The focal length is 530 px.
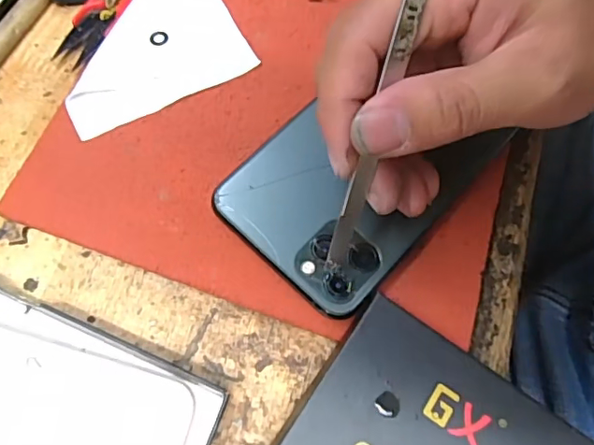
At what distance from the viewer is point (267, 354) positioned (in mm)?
211

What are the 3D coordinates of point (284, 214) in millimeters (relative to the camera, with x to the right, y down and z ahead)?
(-5, -4, 217)

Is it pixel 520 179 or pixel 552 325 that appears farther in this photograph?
pixel 552 325

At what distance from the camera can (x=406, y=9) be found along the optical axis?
0.520ft

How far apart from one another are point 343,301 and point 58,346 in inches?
4.22

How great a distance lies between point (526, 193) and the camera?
9.43 inches

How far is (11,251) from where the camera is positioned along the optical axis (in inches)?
8.65

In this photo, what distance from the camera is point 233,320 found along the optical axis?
0.215 meters

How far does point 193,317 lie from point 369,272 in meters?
0.072

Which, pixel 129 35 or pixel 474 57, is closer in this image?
pixel 474 57

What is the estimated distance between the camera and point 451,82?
165mm

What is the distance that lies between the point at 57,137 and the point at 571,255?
0.364 metres

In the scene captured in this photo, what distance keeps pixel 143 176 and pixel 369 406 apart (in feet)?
0.427

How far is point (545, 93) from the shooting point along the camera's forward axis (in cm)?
16.5

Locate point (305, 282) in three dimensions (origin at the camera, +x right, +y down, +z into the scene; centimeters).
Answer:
(0.3, 2.3, 20.7)

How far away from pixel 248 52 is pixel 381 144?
117 millimetres

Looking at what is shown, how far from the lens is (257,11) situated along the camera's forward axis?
0.267m

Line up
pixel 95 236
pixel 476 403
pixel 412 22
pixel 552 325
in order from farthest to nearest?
pixel 552 325, pixel 95 236, pixel 476 403, pixel 412 22

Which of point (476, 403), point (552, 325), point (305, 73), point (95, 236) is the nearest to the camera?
point (476, 403)

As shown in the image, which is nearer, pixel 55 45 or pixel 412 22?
pixel 412 22

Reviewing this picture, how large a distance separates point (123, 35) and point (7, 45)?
0.056 m

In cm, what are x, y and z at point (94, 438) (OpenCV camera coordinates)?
(-7.1, 7.5, 19.0)

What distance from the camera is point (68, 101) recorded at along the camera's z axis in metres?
0.238
